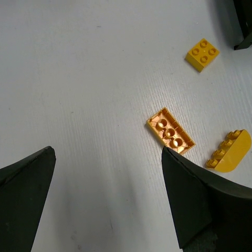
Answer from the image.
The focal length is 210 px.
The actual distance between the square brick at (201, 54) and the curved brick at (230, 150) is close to 0.137 m.
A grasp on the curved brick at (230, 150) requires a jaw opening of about 0.033 m.
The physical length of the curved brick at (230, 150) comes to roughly 0.063 m.
